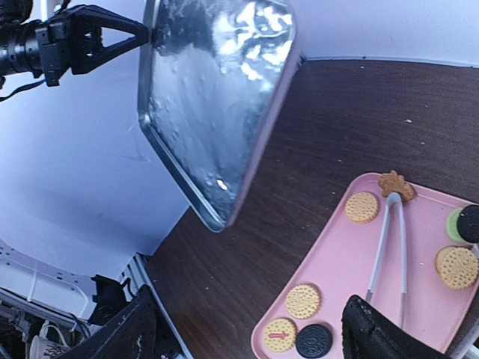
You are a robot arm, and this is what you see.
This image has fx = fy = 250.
Query: Looking at a see-through print of this image from behind, is the lid to the right or left of the black cookie at (315, 338)?
A: left B: right
Result: B: right
Query: To wedge a folded napkin into the gap between the black cookie at (315, 338) and the lid, which side of the lid should it go against, from the camera's view: left or right?
A: right B: left
Result: A: right
Query: To tow the tan biscuit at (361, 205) further from the centre of the photo, which side of it should the rope be tied to, left or right?
A: right B: left
Result: A: right
Query: Suppose the tan biscuit gets bumped rightward in the photo. Does that move it toward the centre?
A: yes B: no
Result: B: no
